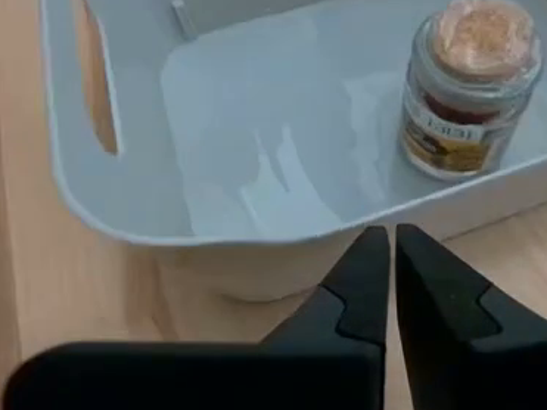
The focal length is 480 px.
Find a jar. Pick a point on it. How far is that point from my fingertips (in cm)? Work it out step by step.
Where the fingertips would meet: at (390, 241), depth ≈ 10.9 cm
Jar: at (474, 75), depth ≈ 13.5 cm
Forward = object depth - fingertip depth = 13.5 - 10.9 = 2.6 cm
Right of the fingertips ≈ 2.6 cm
Down from the fingertips ≈ -4.2 cm
Total distance = sqrt(forward^2 + right^2 + down^2) = sqrt(2.6^2 + 2.6^2 + (-4.2)^2) = 5.6 cm
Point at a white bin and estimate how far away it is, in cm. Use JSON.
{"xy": [260, 165], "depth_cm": 18.4}
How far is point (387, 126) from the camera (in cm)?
19.2
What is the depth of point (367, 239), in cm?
9.5
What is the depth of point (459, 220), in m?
0.146
